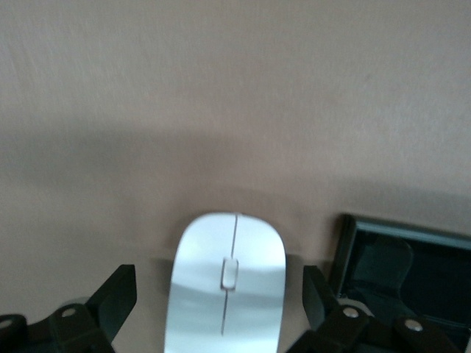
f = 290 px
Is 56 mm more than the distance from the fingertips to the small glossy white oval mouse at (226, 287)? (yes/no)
yes
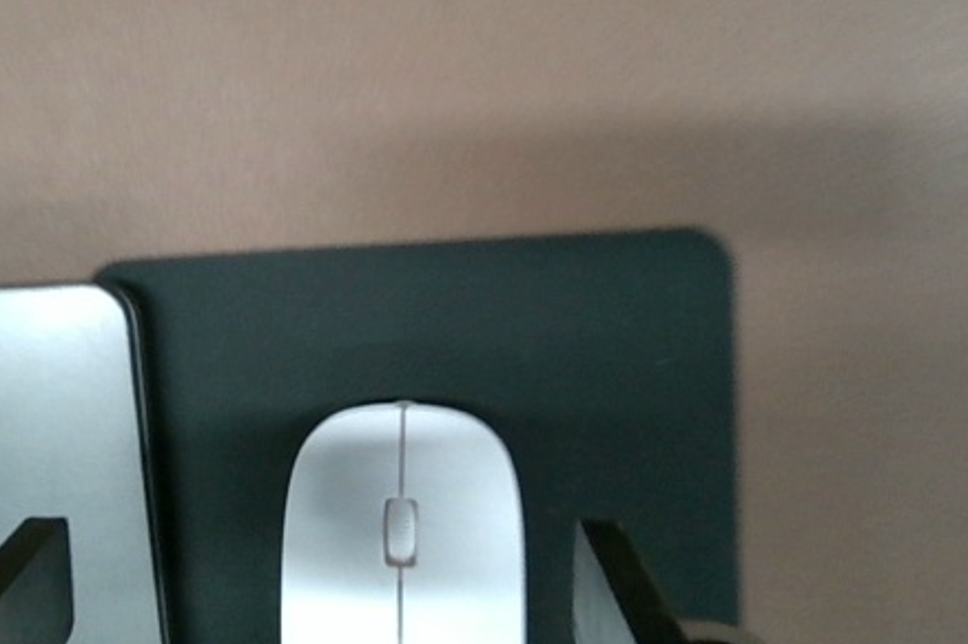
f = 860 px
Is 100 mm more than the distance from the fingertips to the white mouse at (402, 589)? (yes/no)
yes
